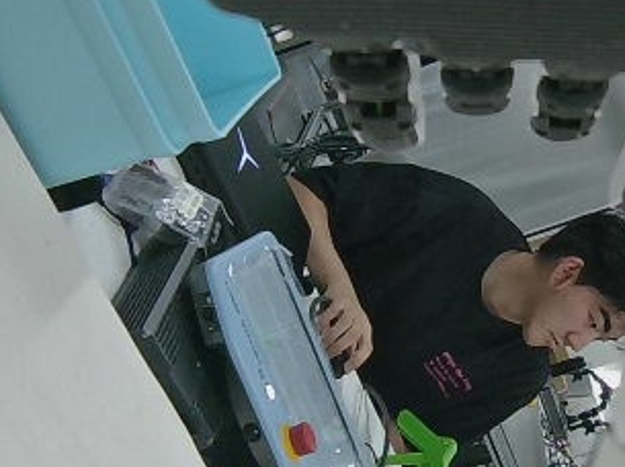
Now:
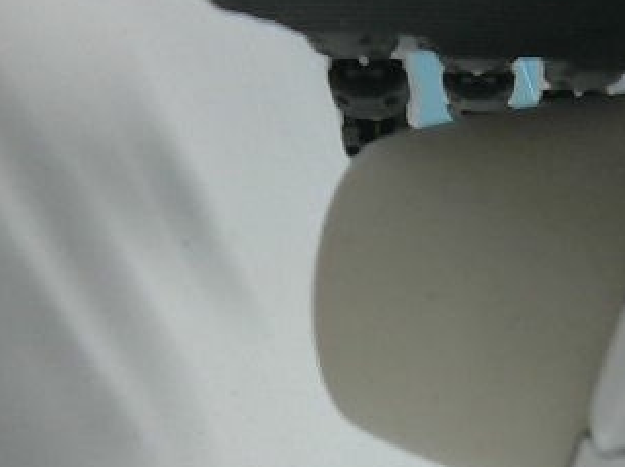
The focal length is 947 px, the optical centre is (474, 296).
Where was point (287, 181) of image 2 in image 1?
out of view
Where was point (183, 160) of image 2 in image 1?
out of view
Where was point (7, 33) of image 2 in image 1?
out of view
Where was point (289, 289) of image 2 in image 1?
out of view
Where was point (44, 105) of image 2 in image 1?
out of view
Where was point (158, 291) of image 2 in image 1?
out of view
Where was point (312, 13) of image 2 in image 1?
on the gripper
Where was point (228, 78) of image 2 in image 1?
out of view
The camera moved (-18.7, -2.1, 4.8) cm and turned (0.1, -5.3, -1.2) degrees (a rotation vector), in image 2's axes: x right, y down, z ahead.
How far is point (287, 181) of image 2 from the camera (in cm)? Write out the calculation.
Same point in image 1: out of view, so can't triangulate
Estimated depth ≈ 38.9 cm
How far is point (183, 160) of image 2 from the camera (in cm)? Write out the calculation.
Same point in image 1: out of view, so can't triangulate
Estimated depth ≈ 30.8 cm
